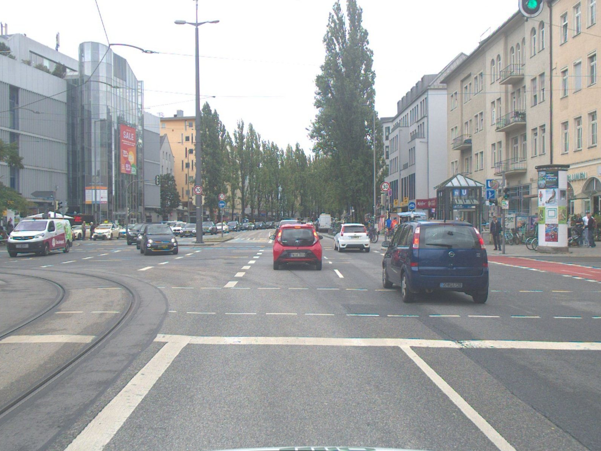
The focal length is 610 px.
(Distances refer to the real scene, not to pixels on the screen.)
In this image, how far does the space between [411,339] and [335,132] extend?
2873 inches

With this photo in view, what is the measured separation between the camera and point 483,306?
38.6 ft

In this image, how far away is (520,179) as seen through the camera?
5299 centimetres

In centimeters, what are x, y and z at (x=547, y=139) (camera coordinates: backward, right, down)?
(-4754, 1930, -637)

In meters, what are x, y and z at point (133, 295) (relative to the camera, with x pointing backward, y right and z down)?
(-13.19, -3.64, 1.46)

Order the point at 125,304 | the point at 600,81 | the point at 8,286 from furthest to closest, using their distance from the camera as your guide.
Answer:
the point at 600,81
the point at 8,286
the point at 125,304

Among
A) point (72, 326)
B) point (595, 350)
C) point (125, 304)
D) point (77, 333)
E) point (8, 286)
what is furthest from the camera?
point (8, 286)

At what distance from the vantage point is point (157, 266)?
72.8 ft

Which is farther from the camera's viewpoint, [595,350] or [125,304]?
[125,304]

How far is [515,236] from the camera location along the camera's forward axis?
34817 mm

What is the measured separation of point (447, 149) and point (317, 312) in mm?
68468

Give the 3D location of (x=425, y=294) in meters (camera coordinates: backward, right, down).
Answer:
(-13.64, 2.81, 1.46)

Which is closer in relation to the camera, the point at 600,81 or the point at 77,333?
the point at 77,333

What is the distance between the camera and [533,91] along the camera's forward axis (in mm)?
50424

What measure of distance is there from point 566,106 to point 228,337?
4249 centimetres

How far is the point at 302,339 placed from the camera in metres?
7.98

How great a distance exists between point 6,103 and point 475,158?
180 feet

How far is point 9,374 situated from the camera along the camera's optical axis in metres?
6.09

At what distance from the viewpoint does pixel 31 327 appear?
8870 millimetres

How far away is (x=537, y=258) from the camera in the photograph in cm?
2628

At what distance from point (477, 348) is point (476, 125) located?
2396 inches

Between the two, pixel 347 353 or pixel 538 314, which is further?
pixel 538 314

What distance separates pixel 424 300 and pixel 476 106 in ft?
185
